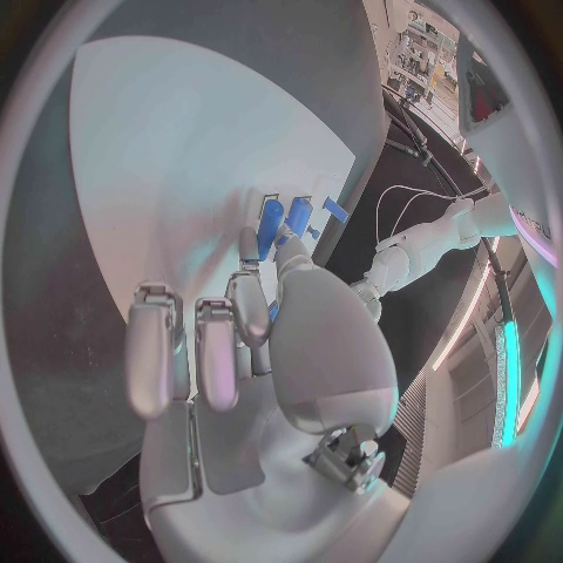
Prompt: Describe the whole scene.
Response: A grey robotic hand reaches over a pale, flat surface where several small blue pieces sit near its fingertips. Another pale robot arm extends in from the right, with a glowing cyan strip below it. The view is rounded and distorted, with a cluttered room visible at the top right.

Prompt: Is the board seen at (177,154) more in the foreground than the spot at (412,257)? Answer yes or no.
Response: Yes

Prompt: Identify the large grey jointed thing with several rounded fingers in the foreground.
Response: It is a robotic hand.

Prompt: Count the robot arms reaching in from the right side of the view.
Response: There is one robot arm reaching in from the right.

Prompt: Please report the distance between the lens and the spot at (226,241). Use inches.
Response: About 5.0 inches

